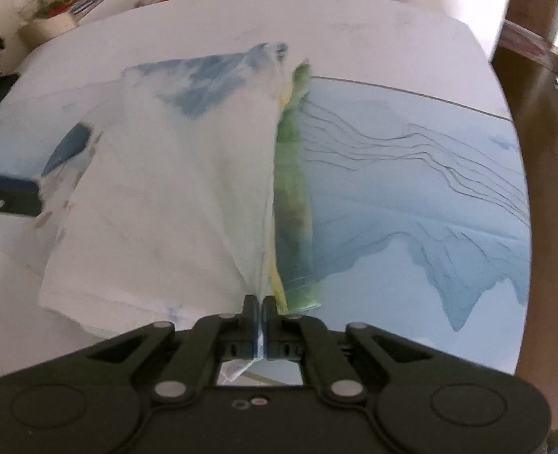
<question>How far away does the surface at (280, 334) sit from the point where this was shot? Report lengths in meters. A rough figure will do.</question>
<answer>About 0.10 m.</answer>
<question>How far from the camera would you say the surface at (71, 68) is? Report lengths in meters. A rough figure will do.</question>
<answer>About 0.43 m.</answer>
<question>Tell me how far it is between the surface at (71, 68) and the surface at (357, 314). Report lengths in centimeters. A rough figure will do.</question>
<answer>About 65 cm.</answer>
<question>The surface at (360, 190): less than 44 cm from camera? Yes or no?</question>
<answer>Yes.</answer>
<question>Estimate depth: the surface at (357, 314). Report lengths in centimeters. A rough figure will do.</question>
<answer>About 19 cm.</answer>
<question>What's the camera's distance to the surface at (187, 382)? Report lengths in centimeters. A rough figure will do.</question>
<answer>About 6 cm.</answer>
